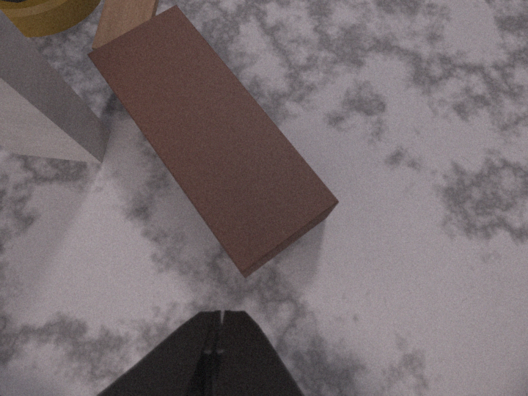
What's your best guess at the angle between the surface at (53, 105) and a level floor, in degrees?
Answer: around 90 deg
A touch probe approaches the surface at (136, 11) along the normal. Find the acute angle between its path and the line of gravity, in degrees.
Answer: around 0 deg
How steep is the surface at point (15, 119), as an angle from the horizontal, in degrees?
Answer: around 90 deg
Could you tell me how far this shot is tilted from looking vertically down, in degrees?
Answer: around 16 deg
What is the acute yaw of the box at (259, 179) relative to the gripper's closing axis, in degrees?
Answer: around 55 deg
